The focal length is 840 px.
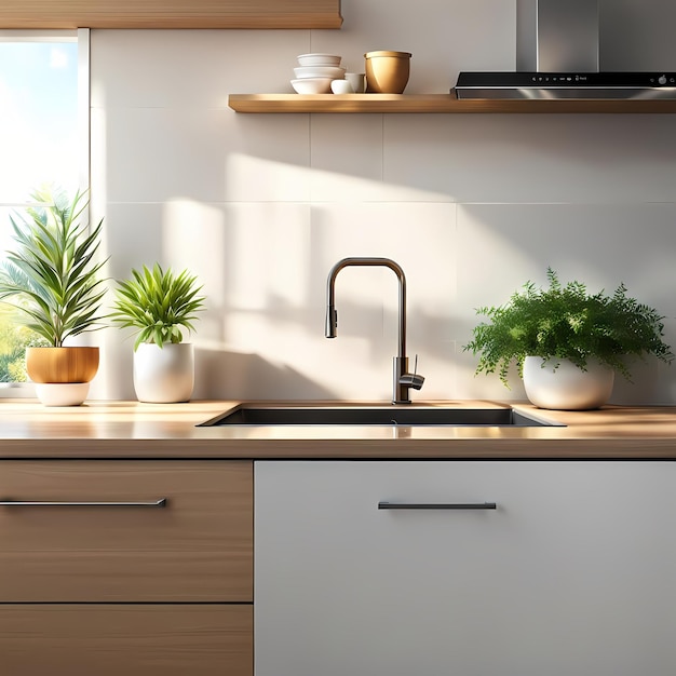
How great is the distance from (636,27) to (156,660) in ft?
6.36

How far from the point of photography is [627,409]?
210cm

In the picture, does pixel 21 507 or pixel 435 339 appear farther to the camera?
pixel 435 339

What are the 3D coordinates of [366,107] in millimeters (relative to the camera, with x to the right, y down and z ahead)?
(73, -587, 2129)

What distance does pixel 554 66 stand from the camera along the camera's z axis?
2.05 metres

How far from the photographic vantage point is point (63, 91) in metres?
2.30

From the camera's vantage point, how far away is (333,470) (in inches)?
59.4

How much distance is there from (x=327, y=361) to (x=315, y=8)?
2.98 feet

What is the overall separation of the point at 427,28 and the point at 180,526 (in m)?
1.47

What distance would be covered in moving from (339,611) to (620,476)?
560 millimetres

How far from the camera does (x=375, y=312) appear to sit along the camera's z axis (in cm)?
226

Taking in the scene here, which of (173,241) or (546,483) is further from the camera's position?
(173,241)

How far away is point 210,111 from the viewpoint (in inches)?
88.5

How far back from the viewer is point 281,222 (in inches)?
88.9

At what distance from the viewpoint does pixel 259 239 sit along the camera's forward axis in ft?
7.41

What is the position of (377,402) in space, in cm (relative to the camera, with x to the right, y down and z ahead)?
(11, 17, 224)

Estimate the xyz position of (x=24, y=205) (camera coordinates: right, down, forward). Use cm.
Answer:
(-87, -37, 231)

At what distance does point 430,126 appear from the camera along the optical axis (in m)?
2.25

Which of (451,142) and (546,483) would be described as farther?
(451,142)

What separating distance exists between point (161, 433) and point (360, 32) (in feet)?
4.17

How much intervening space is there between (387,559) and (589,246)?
3.77 feet
